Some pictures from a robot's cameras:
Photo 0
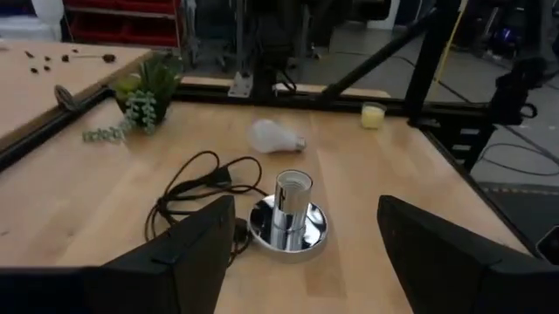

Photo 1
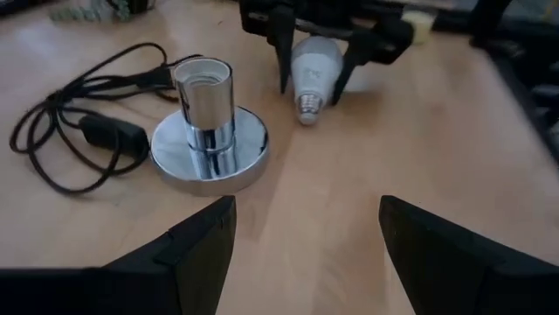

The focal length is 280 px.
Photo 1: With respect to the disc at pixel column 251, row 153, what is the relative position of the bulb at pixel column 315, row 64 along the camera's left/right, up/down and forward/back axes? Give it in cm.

5.9 cm right, 8.8 cm up, 4.8 cm forward

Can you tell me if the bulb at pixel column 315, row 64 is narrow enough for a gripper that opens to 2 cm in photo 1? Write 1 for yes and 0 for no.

0

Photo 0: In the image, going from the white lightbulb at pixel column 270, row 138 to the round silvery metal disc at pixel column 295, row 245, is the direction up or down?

down

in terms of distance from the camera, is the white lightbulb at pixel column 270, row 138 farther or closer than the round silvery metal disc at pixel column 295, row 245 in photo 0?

farther

